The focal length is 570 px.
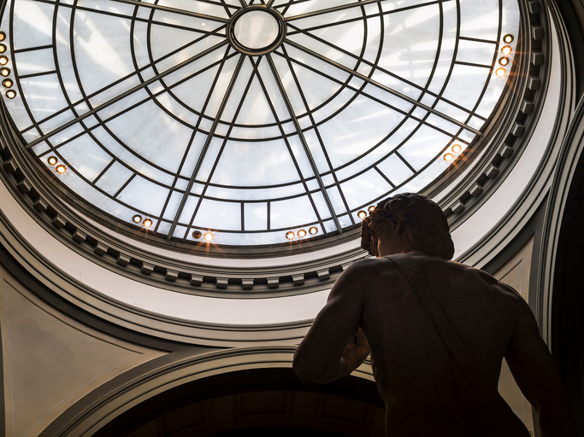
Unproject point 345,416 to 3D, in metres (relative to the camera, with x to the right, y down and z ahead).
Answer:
(1.22, 4.56, 13.19)

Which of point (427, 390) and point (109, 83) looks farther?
point (109, 83)

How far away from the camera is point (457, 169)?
1279 cm

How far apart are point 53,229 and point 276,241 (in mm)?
5320

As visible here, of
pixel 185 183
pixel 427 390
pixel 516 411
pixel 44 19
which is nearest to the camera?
pixel 427 390

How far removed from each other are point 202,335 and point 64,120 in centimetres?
572

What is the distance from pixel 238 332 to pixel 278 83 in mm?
5767

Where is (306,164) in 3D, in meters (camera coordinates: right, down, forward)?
(0.36, -1.35, 14.22)

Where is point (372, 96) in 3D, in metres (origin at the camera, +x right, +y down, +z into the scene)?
(1.86, -2.85, 13.30)

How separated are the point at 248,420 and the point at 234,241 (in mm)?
4344

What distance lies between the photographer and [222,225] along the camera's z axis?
14590 mm

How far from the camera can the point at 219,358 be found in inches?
456

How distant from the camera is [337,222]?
14.3m

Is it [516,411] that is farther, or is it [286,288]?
[286,288]

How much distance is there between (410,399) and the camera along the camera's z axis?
11.0ft

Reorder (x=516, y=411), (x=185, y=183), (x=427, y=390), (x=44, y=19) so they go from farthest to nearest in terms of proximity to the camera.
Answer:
1. (x=185, y=183)
2. (x=44, y=19)
3. (x=516, y=411)
4. (x=427, y=390)

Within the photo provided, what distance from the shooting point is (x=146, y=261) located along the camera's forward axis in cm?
1296

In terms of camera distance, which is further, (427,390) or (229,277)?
(229,277)

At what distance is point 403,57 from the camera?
41.7ft

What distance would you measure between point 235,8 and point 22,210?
6075 mm

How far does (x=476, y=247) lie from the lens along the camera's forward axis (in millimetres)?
10687

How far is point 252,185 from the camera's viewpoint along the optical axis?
1447cm

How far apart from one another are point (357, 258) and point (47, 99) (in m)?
7.69
